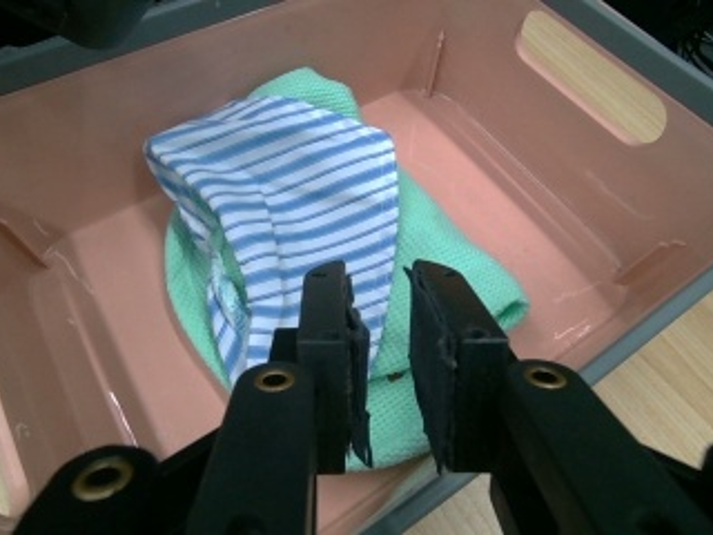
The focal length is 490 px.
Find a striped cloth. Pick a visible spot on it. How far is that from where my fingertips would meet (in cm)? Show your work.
Where the fingertips would meet: pixel (376, 295), depth ≈ 11.2 cm
Striped cloth: pixel (275, 172), depth ≈ 21.8 cm
Ahead = object depth − fingertip depth = 21.8 − 11.2 = 10.6 cm
Right of the fingertips ≈ -3.7 cm
Down from the fingertips ≈ -4.9 cm
Straight-line distance = √(ahead² + right² + down²) = √(10.6² + (-3.7)² + (-4.9)²) = 12.2 cm
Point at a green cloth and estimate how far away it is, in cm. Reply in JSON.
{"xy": [431, 239], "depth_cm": 21.1}
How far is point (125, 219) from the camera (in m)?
0.241
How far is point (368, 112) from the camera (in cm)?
28.7
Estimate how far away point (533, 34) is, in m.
0.309
